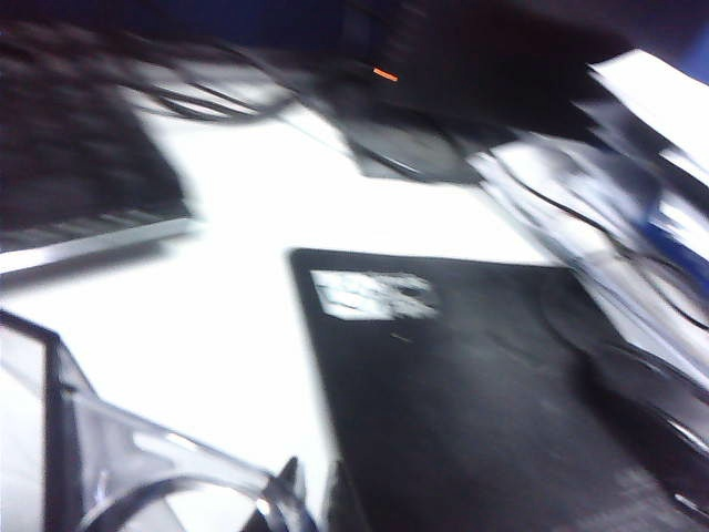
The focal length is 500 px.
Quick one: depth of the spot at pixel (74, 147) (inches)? approximately 8.3 inches
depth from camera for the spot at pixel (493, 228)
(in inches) approximately 16.0 inches
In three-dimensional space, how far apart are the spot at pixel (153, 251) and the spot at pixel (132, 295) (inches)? approximately 1.2 inches
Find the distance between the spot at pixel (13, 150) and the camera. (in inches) approximately 7.8 inches
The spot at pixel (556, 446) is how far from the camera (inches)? approximately 10.4 inches
